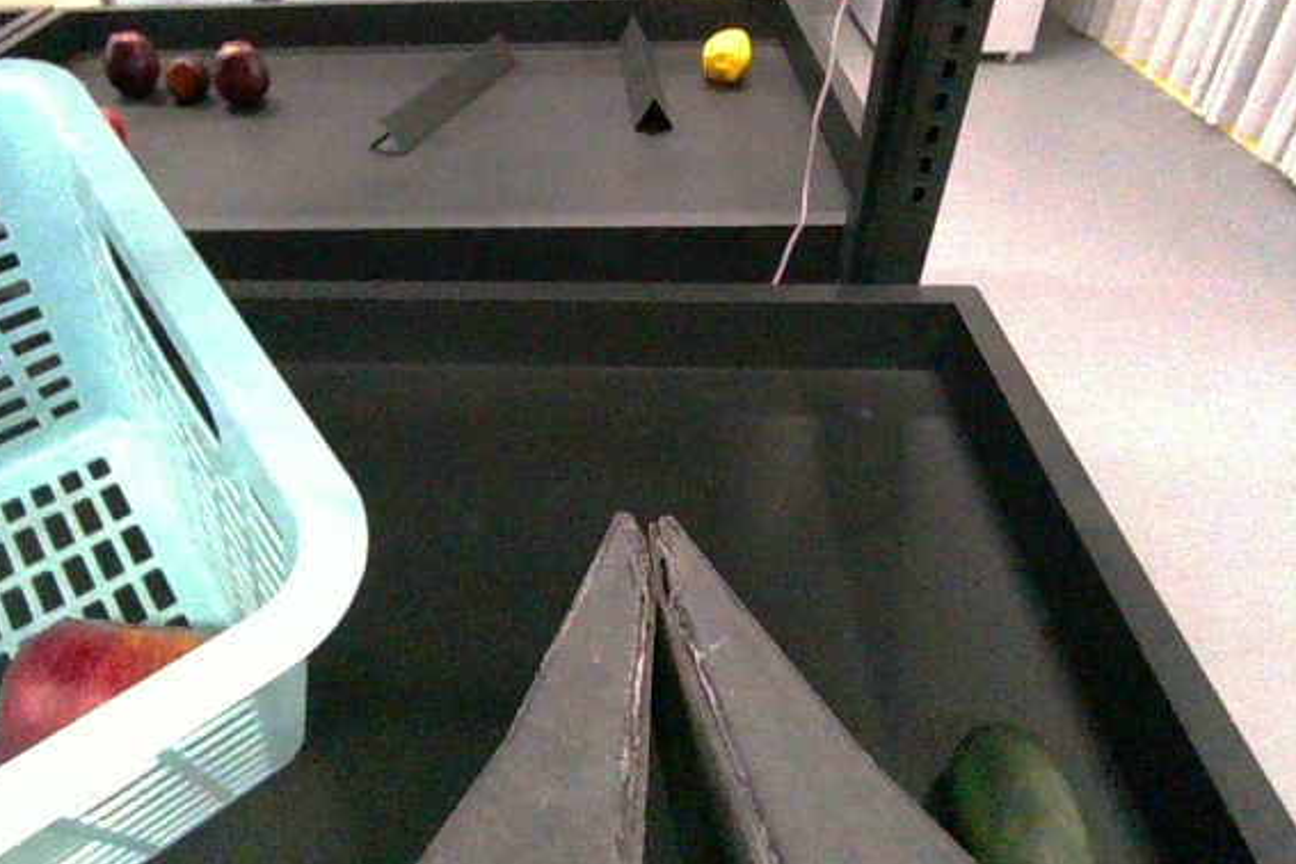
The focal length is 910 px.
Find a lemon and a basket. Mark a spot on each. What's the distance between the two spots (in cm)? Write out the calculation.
Lemon: at (728, 56), depth ≈ 123.8 cm
Basket: at (113, 449), depth ≈ 46.5 cm
Difference in the image plane ≈ 63.5 cm
Depth difference = 123.8 − 46.5 = 77.3 cm
Straight-line distance = √(difference in the image plane² + depth difference²) = √(63.5² + 77.3²) = 100.0 cm
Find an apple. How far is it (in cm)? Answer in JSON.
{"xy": [78, 682], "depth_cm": 32.3}
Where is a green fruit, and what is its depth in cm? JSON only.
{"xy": [1020, 803], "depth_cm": 42.2}
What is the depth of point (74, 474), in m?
0.462
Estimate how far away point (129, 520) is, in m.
0.443
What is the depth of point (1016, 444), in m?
0.617
